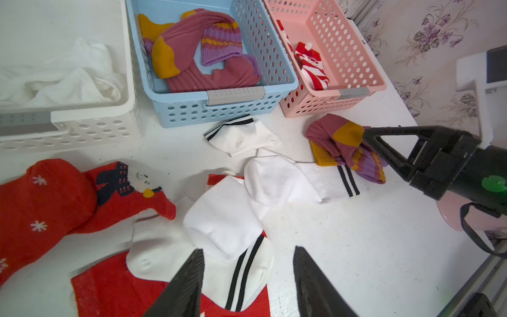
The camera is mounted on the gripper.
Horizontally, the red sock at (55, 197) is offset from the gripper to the left.
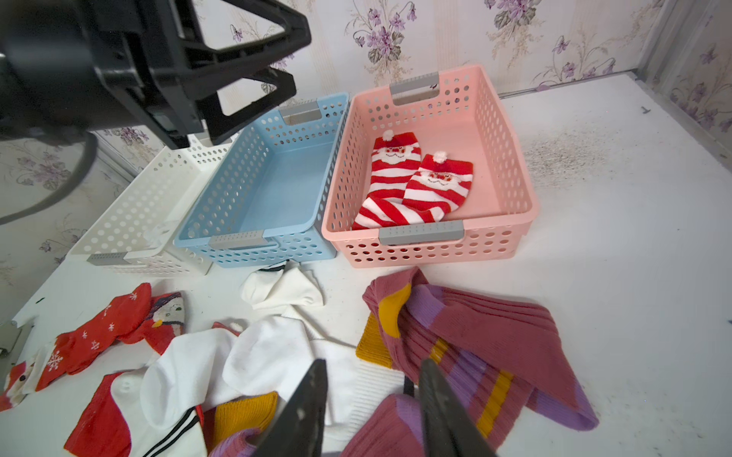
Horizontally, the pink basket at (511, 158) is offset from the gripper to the right.
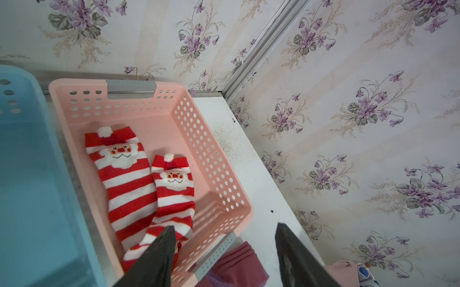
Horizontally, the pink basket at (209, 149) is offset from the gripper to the left.
